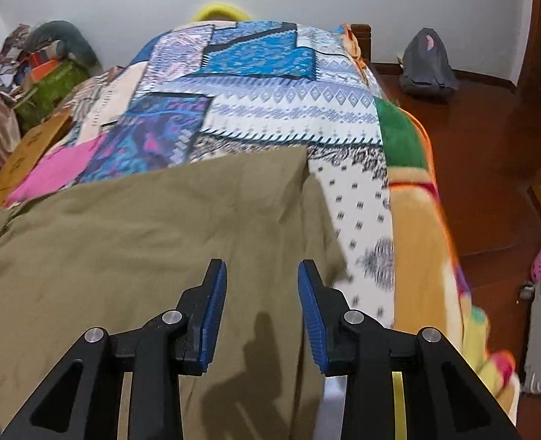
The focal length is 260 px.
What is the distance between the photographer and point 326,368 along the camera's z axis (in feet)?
0.220

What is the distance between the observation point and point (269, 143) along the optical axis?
305 mm

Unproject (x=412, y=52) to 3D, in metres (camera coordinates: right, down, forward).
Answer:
(0.805, -0.909, 1.086)

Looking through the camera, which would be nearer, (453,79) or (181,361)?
(181,361)

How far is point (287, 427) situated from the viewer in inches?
4.74

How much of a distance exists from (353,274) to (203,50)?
60.7 centimetres

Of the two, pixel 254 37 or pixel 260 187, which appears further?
pixel 254 37

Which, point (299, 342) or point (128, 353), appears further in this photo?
point (299, 342)

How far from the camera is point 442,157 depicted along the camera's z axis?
934mm

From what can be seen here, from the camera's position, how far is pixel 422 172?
0.939ft

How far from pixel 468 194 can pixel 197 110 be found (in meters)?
1.018

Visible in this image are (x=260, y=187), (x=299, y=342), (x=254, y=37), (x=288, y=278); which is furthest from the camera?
(x=254, y=37)

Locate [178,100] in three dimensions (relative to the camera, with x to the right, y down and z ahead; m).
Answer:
(-0.133, -0.172, 0.335)

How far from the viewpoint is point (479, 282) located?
642 millimetres

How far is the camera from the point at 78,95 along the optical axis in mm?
836

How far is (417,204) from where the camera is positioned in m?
0.248

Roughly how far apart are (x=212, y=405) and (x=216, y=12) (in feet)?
5.262

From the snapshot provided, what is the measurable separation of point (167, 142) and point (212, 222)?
15.7 centimetres

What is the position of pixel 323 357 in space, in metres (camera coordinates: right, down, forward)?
(0.016, 0.041, 0.069)

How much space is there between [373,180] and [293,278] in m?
0.145

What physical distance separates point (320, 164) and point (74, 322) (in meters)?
0.278

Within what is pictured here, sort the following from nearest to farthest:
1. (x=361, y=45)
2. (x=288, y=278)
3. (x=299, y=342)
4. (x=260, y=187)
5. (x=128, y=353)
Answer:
(x=128, y=353) < (x=299, y=342) < (x=288, y=278) < (x=260, y=187) < (x=361, y=45)

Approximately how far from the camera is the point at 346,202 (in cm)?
25.3
